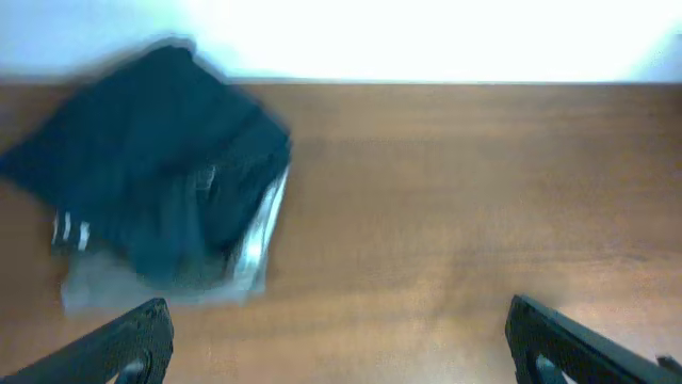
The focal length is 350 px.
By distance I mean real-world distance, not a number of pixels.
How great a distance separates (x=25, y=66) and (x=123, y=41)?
0.18 m

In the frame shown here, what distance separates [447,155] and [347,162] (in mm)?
192

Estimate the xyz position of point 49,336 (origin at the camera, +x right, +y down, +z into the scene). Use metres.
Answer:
(-0.368, 0.180, 0.430)

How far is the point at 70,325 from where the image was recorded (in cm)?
43.7

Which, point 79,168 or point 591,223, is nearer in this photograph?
point 79,168

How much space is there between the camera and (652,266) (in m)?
0.60

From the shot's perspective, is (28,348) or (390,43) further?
(390,43)

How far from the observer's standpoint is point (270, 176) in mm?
470

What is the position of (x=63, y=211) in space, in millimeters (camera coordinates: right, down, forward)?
(-296, 20, 362)

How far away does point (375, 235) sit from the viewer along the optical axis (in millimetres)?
557

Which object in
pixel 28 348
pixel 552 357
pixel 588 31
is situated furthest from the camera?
pixel 588 31

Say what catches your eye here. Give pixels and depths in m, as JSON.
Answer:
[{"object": "navy garment", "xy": [160, 149], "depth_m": 0.394}]

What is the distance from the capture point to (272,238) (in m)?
0.53

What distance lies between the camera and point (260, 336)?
1.529ft

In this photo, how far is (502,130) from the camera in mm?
700

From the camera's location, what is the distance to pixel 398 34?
2.044 feet

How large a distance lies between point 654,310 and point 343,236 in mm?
532

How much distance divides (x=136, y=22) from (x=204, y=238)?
15.33 inches
